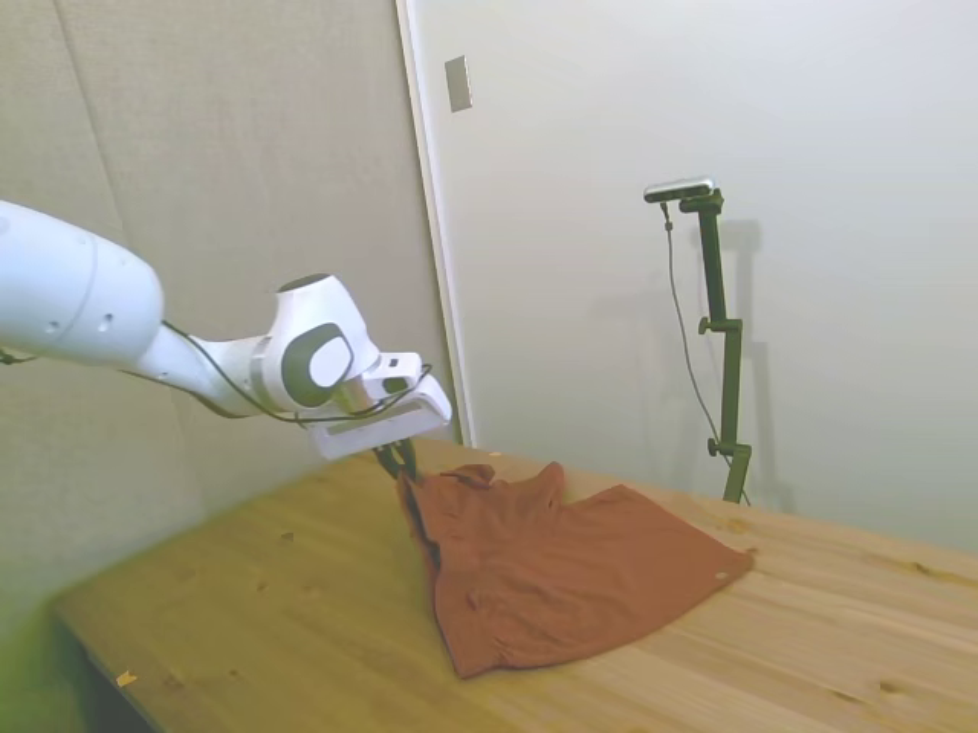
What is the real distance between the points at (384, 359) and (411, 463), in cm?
16.5
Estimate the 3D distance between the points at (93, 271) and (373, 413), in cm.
40.3
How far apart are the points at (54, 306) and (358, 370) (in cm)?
35.6
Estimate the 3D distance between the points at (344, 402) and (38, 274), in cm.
38.8
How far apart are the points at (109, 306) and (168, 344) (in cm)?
17.6
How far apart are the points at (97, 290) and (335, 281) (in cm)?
30.2
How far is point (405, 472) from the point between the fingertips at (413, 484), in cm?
3.5
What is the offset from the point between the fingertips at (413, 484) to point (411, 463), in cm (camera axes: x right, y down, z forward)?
0.1, -3.6, -2.7
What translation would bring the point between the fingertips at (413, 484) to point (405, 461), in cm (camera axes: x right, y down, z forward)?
-0.7, -4.0, -3.5
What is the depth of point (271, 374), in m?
0.67
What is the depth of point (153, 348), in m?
0.64
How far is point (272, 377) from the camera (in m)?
0.67
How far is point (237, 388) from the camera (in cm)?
70.0
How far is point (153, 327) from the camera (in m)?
0.53
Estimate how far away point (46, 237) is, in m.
0.46
